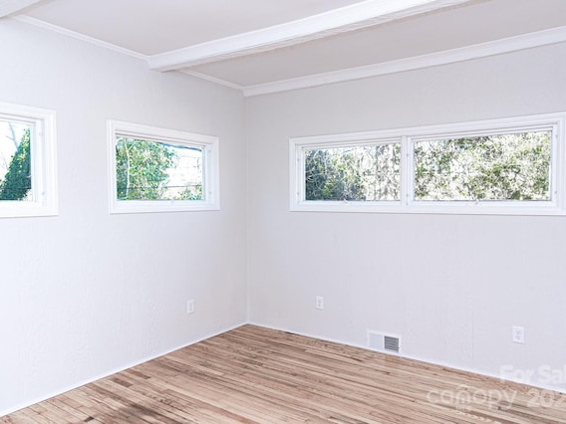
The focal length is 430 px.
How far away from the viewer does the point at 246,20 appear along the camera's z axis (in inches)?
110

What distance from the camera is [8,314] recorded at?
2717mm

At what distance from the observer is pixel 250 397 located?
297 centimetres

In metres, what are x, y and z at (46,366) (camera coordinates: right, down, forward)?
(-1.61, 1.05, 2.91)

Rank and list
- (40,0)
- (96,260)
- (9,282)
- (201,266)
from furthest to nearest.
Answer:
(201,266) → (96,260) → (9,282) → (40,0)

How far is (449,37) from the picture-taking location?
308 centimetres

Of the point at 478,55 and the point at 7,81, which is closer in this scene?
the point at 7,81

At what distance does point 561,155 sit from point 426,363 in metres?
1.90

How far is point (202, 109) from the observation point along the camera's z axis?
161 inches

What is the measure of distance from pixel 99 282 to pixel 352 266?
216cm

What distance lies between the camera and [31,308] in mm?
2828

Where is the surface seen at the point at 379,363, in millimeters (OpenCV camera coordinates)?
(796, 1257, 3541)

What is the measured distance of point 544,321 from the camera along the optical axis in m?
3.11

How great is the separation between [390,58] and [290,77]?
99 cm

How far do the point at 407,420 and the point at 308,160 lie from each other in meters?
2.54

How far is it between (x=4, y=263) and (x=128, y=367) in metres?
1.29

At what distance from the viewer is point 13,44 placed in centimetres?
271

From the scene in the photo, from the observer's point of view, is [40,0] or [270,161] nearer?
[40,0]

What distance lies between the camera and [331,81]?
399cm

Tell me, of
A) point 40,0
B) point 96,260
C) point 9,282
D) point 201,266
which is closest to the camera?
point 40,0

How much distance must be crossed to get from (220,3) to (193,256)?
2.26 m

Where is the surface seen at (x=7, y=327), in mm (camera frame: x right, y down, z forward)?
(-1744, 734, 2713)

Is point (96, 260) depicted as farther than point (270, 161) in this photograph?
No
